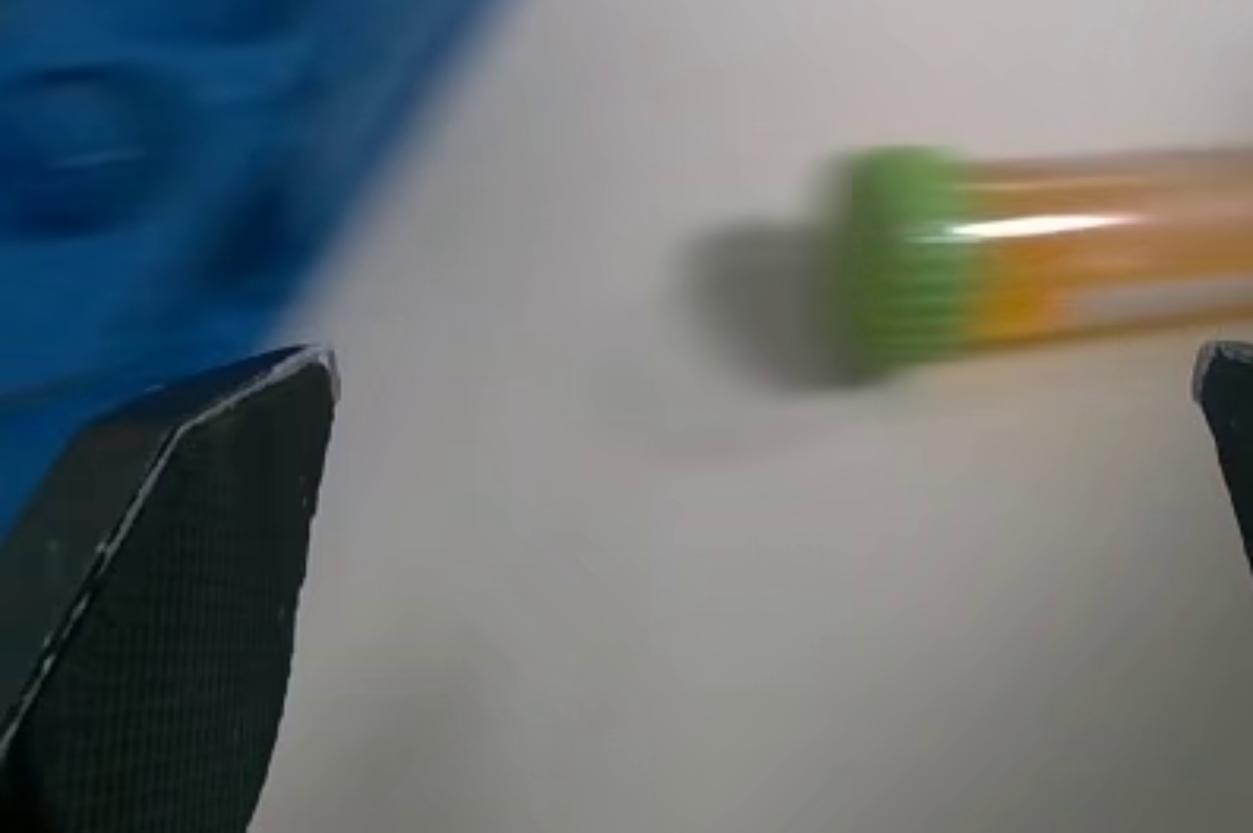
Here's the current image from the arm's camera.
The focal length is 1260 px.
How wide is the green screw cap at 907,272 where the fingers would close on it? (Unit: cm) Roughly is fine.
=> About 2 centimetres, judging by the image.
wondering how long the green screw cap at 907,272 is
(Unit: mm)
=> About 33 millimetres.
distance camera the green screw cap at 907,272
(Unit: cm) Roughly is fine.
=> 18 centimetres from the camera.
